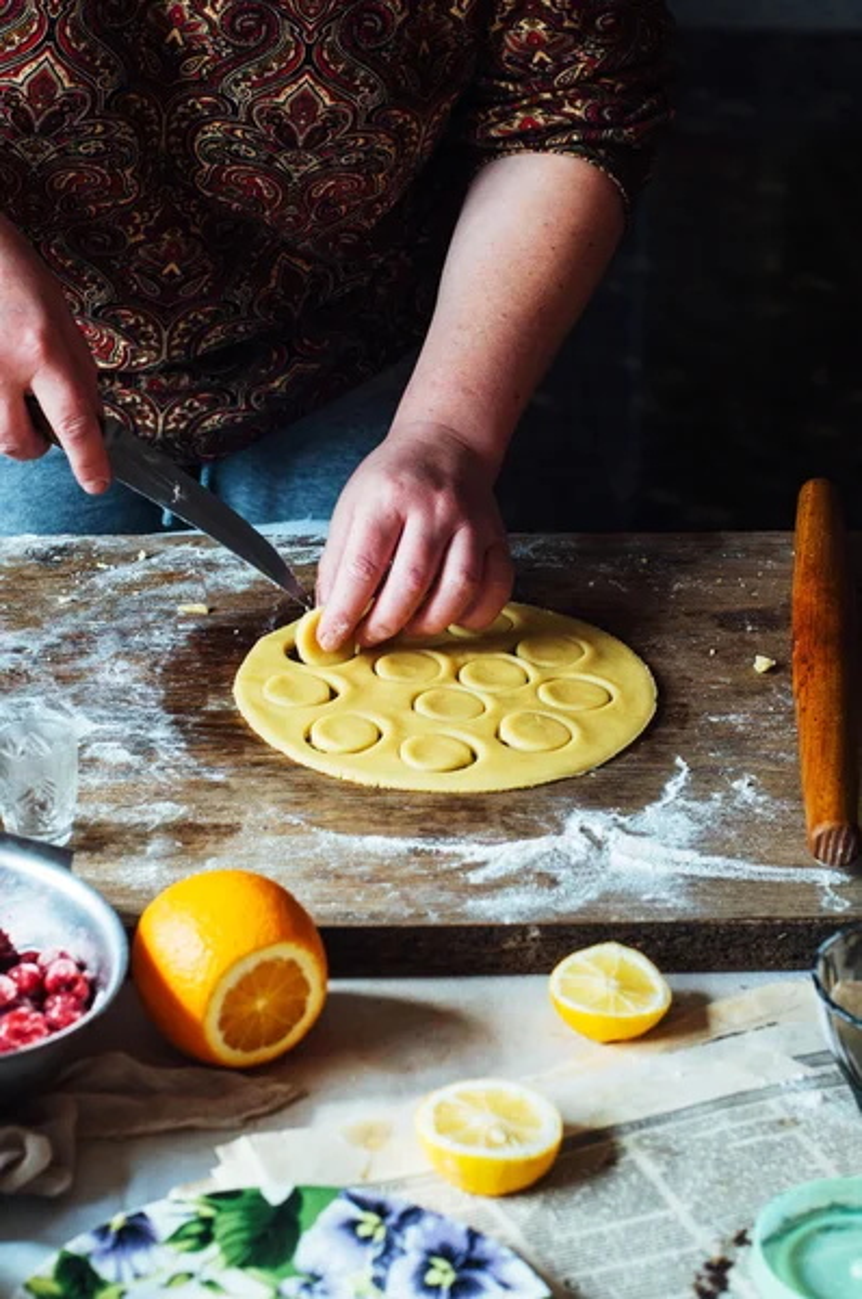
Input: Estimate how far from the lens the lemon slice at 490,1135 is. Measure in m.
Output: I'd estimate 0.982 meters.
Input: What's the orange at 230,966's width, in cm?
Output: I'd estimate 7.7 centimeters.
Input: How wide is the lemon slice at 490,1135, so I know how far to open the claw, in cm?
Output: Around 5.7 centimeters across.
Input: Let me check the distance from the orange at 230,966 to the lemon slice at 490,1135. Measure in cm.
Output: 12.7 centimeters or so.
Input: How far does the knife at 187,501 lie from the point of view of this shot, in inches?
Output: It's about 53.2 inches away.
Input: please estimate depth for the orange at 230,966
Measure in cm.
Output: I'd estimate 101.7 centimeters.
